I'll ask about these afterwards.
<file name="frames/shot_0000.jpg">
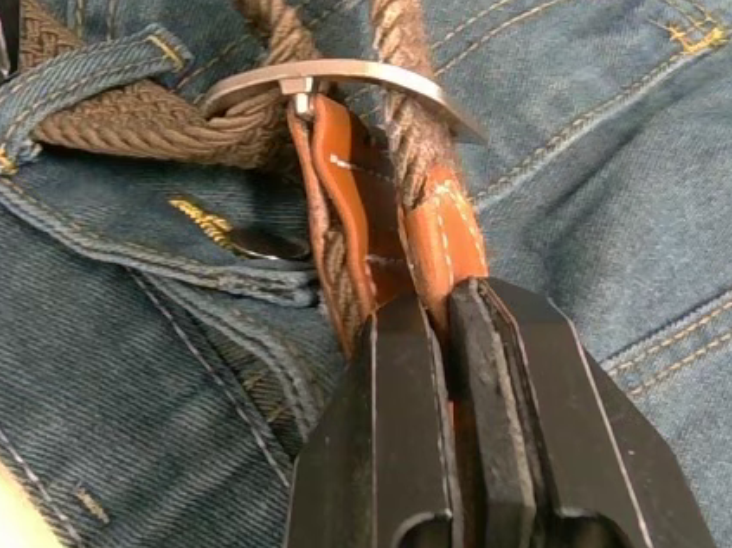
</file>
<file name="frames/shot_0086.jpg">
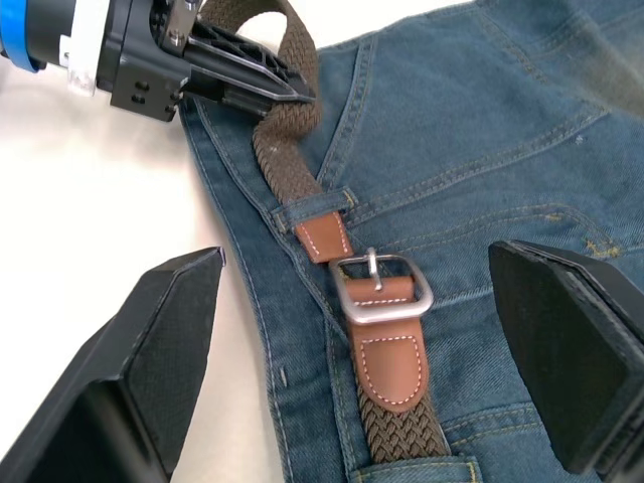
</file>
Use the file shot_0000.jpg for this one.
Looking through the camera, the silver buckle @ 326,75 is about 0.102 metres away.
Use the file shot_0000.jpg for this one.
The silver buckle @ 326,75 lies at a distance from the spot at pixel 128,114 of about 0.059 metres.
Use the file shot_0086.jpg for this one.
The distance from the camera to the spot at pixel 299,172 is 0.215 metres.
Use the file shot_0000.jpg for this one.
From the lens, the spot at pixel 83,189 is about 0.146 metres away.
